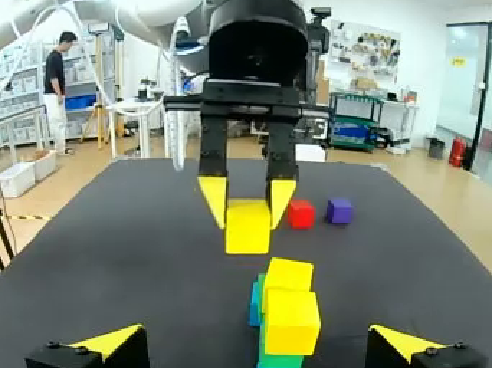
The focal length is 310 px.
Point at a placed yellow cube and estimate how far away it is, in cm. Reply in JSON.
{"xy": [285, 273], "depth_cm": 20.5}
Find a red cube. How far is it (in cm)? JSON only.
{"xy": [302, 213], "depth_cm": 43.5}
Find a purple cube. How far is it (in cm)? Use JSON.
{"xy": [340, 209], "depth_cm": 45.2}
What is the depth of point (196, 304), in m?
0.292
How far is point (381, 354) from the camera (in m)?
0.091
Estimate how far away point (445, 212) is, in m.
2.398
